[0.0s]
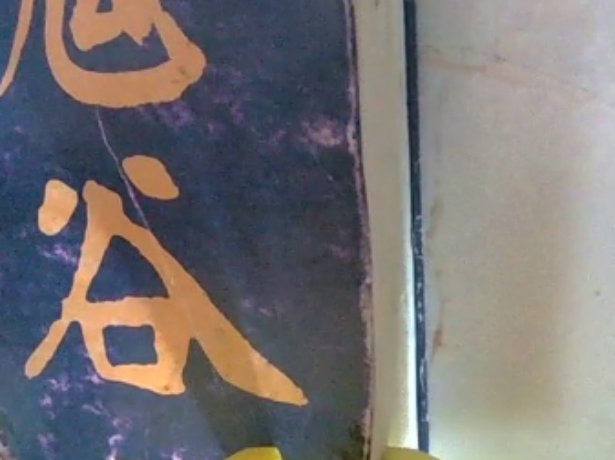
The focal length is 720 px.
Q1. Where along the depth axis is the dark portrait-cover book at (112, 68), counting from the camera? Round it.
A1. 3 inches

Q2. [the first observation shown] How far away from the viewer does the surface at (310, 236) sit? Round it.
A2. 3 inches

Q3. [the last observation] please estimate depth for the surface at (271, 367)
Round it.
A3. 3 inches

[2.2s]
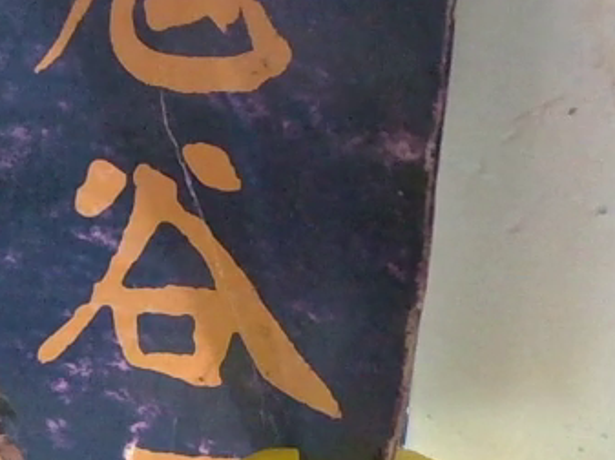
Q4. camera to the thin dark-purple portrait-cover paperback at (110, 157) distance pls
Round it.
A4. 4 inches

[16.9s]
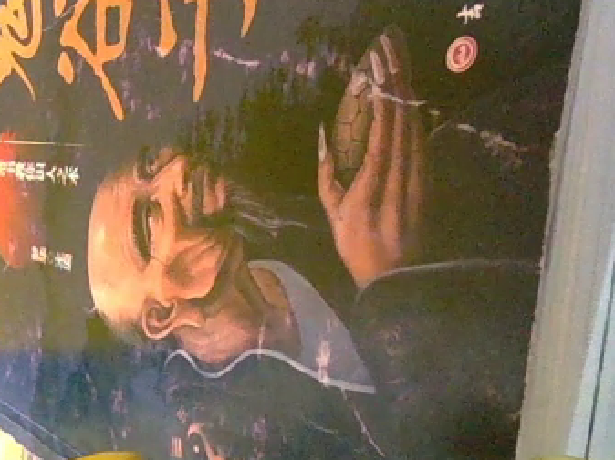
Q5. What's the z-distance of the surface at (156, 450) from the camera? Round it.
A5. 6 inches

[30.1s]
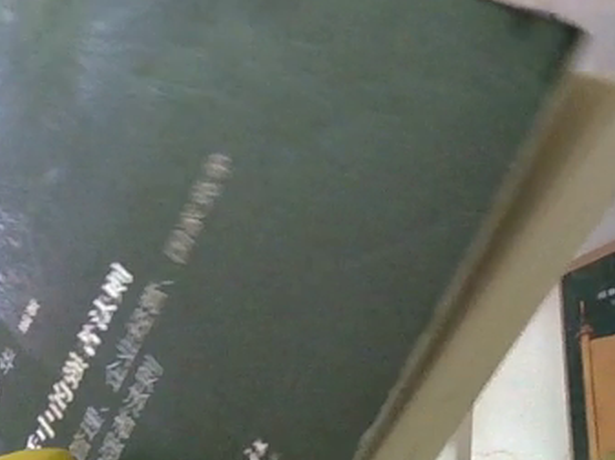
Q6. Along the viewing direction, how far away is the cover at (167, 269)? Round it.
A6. 4 inches

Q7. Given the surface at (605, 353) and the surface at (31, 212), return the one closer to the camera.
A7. The surface at (31, 212)

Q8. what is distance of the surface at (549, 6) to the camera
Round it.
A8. 18 inches

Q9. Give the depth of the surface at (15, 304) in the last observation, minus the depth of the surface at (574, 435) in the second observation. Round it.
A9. 1 inch

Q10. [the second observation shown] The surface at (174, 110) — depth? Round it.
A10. 3 inches

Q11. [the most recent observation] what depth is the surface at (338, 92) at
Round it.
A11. 3 inches

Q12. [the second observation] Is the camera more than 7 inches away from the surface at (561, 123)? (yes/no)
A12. No

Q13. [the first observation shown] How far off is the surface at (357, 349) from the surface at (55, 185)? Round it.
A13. 2 inches

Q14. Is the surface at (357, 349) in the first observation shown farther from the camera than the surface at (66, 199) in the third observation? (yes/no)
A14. No

